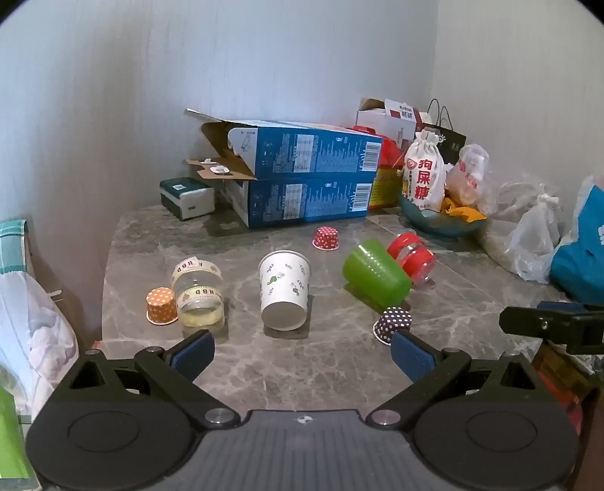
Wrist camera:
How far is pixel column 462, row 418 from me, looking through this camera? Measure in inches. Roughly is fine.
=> 2 in, roughly.
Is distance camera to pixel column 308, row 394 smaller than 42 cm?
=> yes
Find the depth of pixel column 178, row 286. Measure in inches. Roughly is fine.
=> About 12 in from the camera.
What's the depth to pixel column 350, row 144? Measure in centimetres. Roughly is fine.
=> 55 cm.
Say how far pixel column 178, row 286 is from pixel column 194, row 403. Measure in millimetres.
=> 257 mm
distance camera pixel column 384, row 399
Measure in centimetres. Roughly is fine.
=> Around 25 cm.
